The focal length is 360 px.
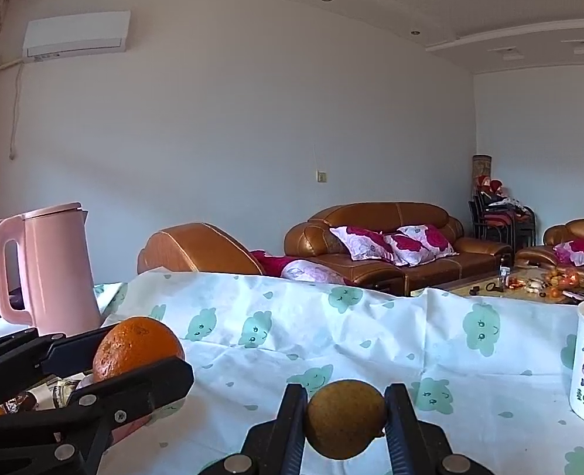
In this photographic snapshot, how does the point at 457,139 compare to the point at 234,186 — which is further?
the point at 457,139

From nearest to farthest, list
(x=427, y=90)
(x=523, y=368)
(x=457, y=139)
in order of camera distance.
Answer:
1. (x=523, y=368)
2. (x=427, y=90)
3. (x=457, y=139)

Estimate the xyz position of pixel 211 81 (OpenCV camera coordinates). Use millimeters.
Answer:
(-653, -1236, 2607)

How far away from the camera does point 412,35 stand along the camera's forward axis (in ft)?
11.44

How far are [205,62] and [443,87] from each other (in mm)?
2893

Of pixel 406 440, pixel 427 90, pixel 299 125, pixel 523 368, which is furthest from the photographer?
pixel 427 90

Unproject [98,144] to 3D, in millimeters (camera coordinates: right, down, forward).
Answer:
(-1368, -701, 2228)

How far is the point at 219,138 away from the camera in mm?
2688

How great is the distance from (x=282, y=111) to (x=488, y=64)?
114.57 inches

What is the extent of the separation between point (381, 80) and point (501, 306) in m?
3.60

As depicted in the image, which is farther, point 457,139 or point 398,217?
point 457,139

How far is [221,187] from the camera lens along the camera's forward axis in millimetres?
2718

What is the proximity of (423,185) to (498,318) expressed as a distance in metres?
3.72

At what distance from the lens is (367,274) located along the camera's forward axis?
7.325ft

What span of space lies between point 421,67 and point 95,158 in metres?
3.50

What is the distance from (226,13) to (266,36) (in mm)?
413

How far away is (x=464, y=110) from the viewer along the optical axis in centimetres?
416.4

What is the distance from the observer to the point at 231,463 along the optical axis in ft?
0.23

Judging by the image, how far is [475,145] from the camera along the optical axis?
14.125ft

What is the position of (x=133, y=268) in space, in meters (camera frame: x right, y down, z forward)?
(-1.142, 0.178, 2.401)

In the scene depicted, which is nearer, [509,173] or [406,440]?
[406,440]

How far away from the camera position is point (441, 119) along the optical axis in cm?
393.2

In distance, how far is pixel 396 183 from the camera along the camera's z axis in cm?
359.7
